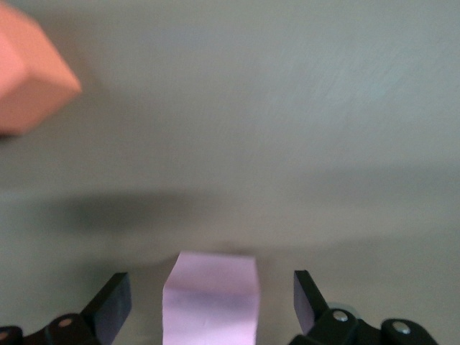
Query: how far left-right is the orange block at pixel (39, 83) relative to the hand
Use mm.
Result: 117 millimeters left
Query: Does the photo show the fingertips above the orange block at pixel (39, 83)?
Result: No
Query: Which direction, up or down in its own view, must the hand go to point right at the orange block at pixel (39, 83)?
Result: Up
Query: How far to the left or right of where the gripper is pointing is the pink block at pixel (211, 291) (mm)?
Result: 1 millimeter left
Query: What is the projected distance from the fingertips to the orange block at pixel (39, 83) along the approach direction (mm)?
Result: 34 millimeters
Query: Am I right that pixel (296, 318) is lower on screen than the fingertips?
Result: Yes
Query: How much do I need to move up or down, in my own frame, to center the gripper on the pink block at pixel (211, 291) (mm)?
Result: 9 millimeters down
